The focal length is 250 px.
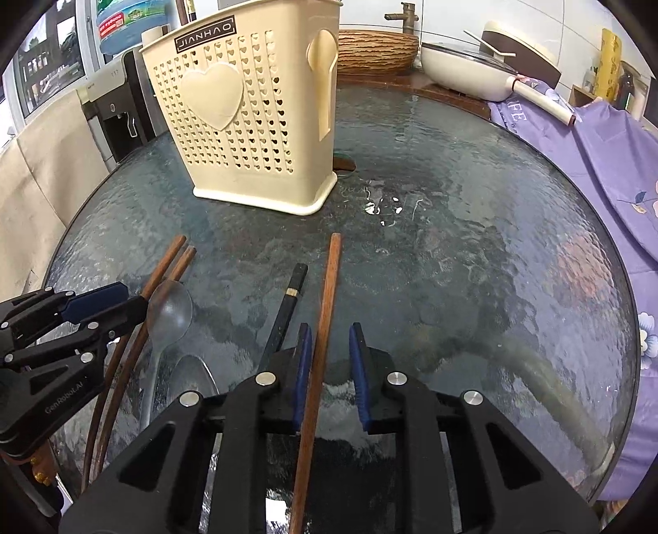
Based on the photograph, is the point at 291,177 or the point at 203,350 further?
the point at 291,177

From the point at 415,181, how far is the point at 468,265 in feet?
0.332

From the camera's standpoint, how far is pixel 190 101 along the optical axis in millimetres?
131

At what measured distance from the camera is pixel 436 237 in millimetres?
176

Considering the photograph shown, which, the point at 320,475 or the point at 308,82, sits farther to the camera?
the point at 308,82

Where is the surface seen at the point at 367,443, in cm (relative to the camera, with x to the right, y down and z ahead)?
(1.8, 8.4, 9.7)

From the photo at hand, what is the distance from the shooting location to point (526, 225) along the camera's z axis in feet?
0.610

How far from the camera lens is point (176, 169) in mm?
262

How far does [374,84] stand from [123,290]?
0.651 m

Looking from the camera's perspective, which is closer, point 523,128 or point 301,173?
point 301,173

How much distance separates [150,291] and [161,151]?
0.296 m

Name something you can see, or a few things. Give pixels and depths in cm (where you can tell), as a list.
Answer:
- black chopstick (288,304): 14.0 cm
- clear plastic spoon (171,312)

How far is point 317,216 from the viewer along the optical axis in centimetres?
19.2

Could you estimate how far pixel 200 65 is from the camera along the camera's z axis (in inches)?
4.17

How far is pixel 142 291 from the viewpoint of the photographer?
0.152 metres

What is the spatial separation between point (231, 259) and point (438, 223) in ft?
0.517

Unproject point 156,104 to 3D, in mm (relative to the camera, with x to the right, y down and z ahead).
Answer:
(-546, -509, 539)

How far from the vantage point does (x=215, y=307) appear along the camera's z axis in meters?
0.145
